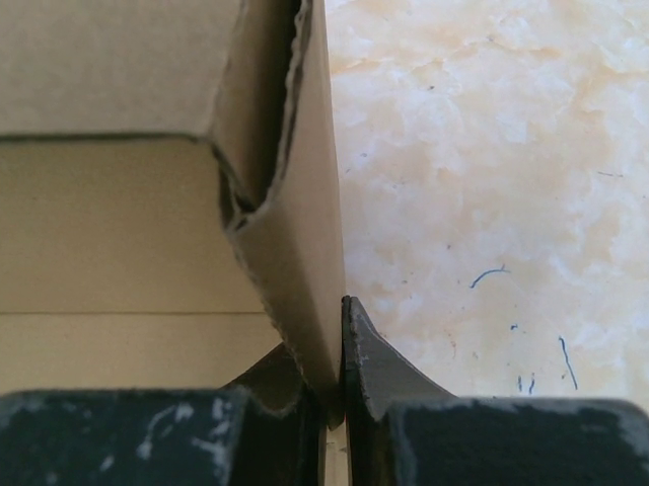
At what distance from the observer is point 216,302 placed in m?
0.212

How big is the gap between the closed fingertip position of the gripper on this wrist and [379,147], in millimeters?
116

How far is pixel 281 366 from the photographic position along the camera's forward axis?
8.8 centimetres

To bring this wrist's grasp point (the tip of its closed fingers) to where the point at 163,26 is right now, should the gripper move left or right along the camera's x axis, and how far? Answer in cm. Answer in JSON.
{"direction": "left", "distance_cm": 2.5}

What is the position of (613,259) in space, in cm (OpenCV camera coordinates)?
(14.3, 0.8, 20.8)

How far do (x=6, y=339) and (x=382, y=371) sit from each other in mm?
219

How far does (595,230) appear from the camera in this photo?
212 millimetres

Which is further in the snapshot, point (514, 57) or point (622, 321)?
point (514, 57)

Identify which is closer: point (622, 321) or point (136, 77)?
point (136, 77)

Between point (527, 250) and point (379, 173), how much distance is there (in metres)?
0.085

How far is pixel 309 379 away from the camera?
0.080 metres

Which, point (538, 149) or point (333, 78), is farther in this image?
point (333, 78)

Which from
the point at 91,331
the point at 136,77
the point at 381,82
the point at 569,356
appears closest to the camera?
the point at 136,77

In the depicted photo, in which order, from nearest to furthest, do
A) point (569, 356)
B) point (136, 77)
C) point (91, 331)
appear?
1. point (136, 77)
2. point (569, 356)
3. point (91, 331)

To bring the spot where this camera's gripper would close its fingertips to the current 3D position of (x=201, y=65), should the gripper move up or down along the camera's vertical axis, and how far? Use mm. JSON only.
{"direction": "up", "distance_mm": 42}

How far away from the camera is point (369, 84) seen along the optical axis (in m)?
0.245

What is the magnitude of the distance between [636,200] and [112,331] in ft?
0.893

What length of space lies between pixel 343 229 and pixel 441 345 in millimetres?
76

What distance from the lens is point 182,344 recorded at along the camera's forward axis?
0.713 feet

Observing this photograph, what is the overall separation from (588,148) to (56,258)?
257mm

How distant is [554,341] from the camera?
0.202m

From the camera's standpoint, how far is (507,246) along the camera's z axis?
0.706ft

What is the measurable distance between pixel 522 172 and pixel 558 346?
0.294 ft

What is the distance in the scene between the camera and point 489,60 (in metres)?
0.241

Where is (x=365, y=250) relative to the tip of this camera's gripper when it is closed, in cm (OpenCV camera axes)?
(1.6, -1.8, 7.4)

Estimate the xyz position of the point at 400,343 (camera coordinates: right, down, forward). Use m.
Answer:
(0.037, 0.049, 0.210)

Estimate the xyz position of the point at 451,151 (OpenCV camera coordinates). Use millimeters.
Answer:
(68, -49, 230)
